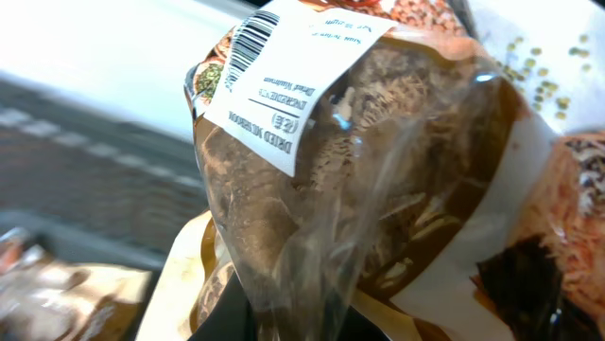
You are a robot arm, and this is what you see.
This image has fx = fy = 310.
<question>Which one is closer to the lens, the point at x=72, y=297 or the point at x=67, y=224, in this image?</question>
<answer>the point at x=72, y=297</answer>
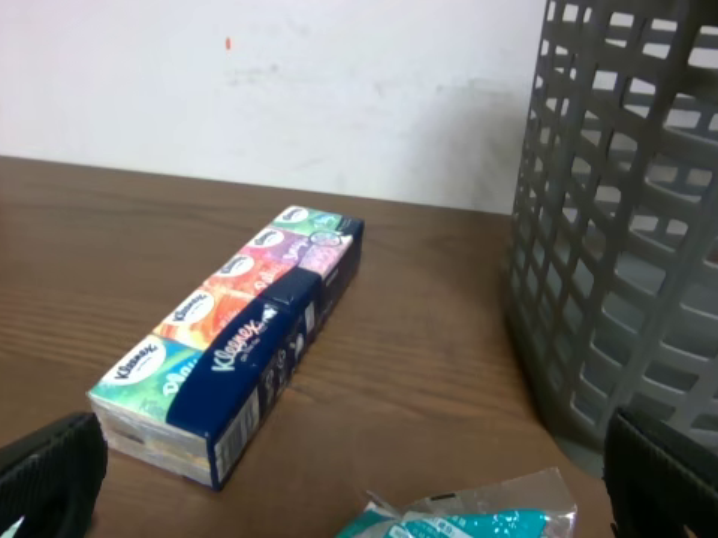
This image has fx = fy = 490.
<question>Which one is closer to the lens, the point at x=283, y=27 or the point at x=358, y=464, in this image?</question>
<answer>the point at x=358, y=464</answer>
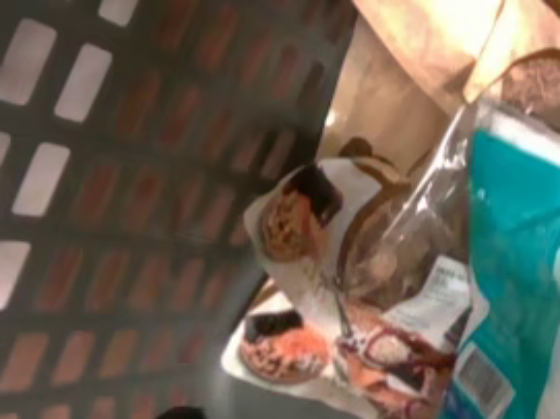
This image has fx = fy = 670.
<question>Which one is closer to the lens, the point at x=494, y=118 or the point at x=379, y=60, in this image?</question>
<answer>the point at x=494, y=118</answer>
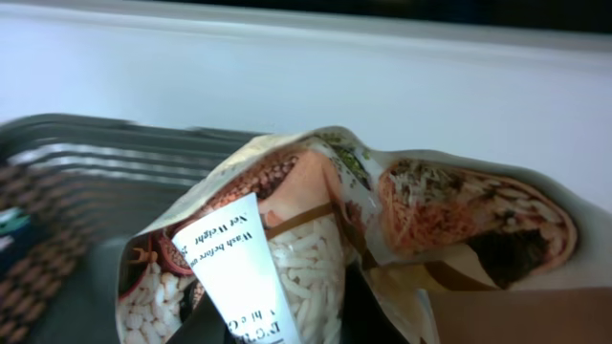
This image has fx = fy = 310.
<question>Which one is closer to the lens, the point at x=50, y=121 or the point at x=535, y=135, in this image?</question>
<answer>the point at x=50, y=121</answer>
